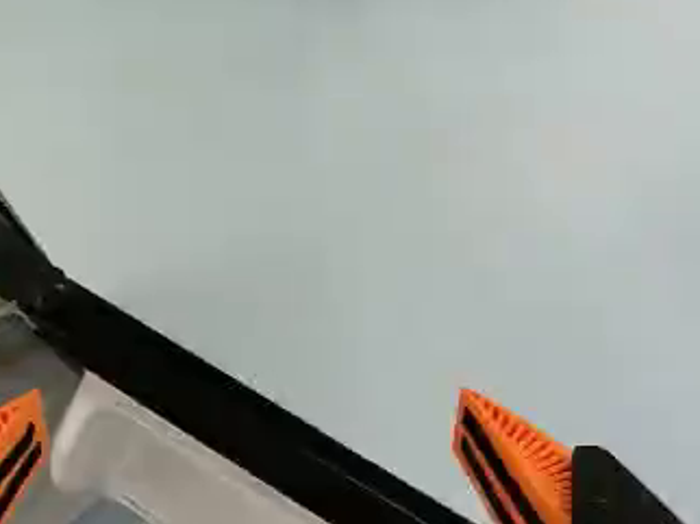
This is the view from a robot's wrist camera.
Tell me how far into the scene the point at <666, 75> sits, measured from the camera.
A. 1.76 m
B. 0.84 m
C. 2.55 m
D. 1.22 m

A

i need the depth for the point at <477, 498>
A. 1.07 m
B. 0.15 m
C. 0.28 m
D. 0.55 m

A

Kindly provide the distance between the point at <398, 318> and the point at <666, 75>.
A. 2.42 m
B. 1.18 m

B

How far is the point at <142, 216> from where the picture was taken?
A. 2.96 m
B. 1.88 m
C. 1.20 m

C

Where along the depth axis is the point at <348, 403>, counting from the camera?
A. 1.10 m
B. 0.55 m
C. 0.28 m

A

what depth is the point at <398, 318> at
A. 4.14 m
B. 2.25 m
C. 1.22 m
D. 7.63 m

C

